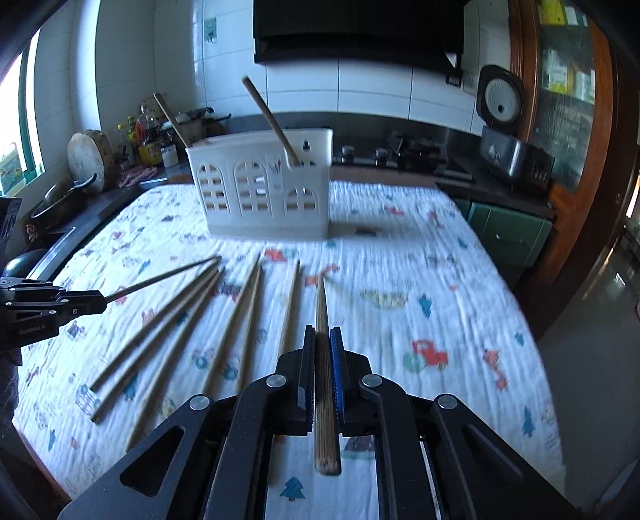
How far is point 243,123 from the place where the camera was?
98.9 cm

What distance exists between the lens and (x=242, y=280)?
10.96 inches

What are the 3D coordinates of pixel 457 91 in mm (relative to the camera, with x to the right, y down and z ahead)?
(642, -838, 775)

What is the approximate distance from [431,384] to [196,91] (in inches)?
56.33

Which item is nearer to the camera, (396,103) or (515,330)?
(515,330)

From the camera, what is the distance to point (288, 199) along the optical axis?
11.88 inches

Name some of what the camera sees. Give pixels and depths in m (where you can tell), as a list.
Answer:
- holder [260, 192]: 0.297 m
- tan chopstick [322, 304]
- loose chopsticks [251, 319]: 0.233 m

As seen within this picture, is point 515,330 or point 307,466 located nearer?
point 307,466

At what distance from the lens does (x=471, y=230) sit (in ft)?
1.234

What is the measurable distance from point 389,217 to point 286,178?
19.5 cm

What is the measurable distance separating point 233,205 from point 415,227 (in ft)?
0.927

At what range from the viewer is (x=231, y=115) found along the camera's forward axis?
0.919 m

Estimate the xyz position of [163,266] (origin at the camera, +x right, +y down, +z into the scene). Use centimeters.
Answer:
(-22.0, -0.8, 30.1)

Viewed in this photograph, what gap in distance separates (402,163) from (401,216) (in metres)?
0.423

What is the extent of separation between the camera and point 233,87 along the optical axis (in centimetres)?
88.2

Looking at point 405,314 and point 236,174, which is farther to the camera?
point 236,174

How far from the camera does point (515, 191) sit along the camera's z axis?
64.8 centimetres

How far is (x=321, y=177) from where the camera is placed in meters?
0.284
